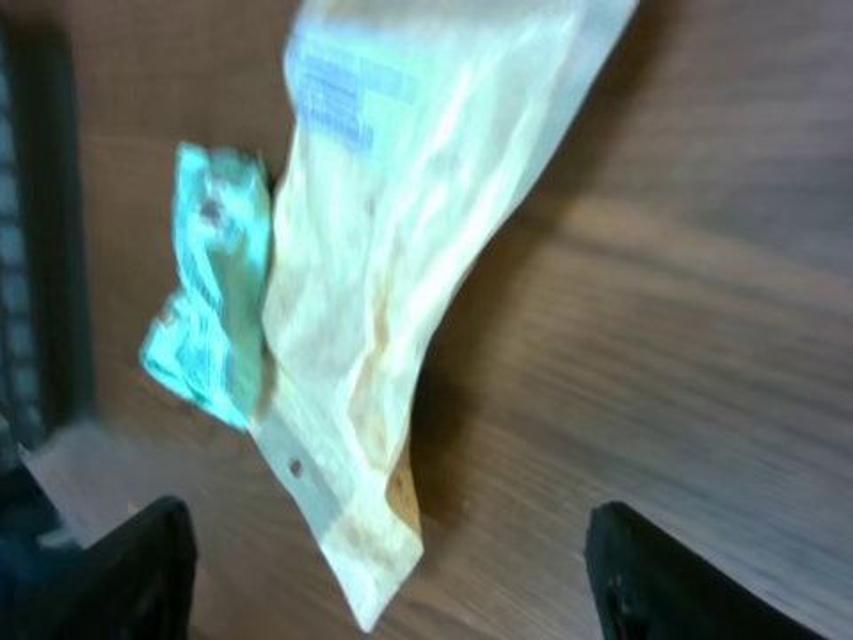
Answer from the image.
Could you estimate how far the teal packet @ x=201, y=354 is from the camera? In centimeters, please. Just the number.

26.8

gripper has to go right for the teal packet? Yes or no?

No.

